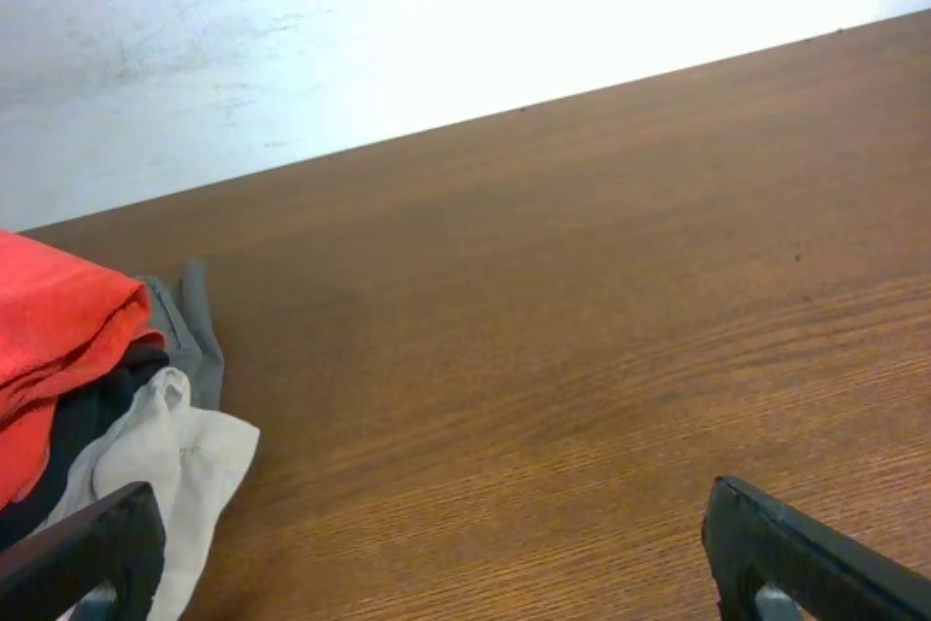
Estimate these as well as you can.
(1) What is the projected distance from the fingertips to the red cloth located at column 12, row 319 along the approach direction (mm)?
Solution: 90 millimetres.
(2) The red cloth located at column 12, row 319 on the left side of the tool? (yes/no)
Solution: Yes.
